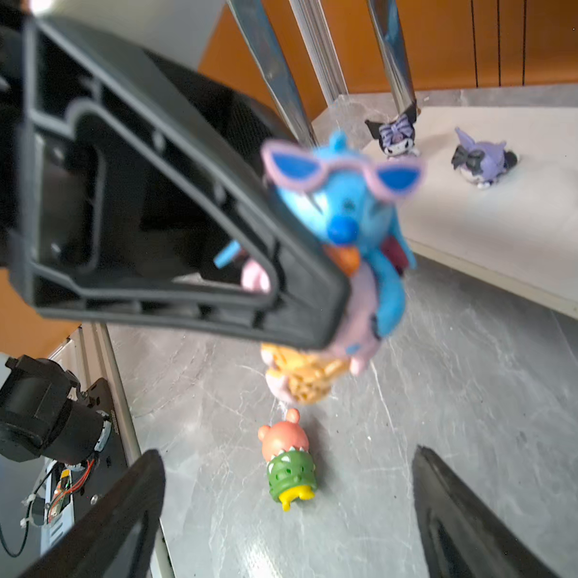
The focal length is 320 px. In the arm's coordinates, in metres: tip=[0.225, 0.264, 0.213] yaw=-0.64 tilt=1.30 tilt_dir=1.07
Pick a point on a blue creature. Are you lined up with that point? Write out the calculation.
Blue creature: at (341, 191)
Where the gripper would land if lowered straight down: (415, 561)
Error right in the image ≈ 0.040 m (measured in the arm's xy plane; from this camera angle, the point appears left of the landing spot)
Error up in the image ≈ 0.021 m
Image right, in the arm's axes = (cos(yaw), sin(yaw)) = (cos(-0.64), sin(-0.64)) = (0.802, -0.597)
Image up, in the arm's axes = (-sin(yaw), cos(yaw)) = (0.597, 0.802)
Move = error right × image right + error up × image up = 0.040 × (0.802, -0.597) + 0.021 × (0.597, 0.802) = (0.045, -0.007) m
New position = tip + move = (0.225, 0.264) + (0.045, -0.007) = (0.270, 0.257) m
Length of the move = √(0.045² + (-0.007)²) = 0.046 m
Lined up (within 0.02 m)? 0.046 ≥ 0.02, so no
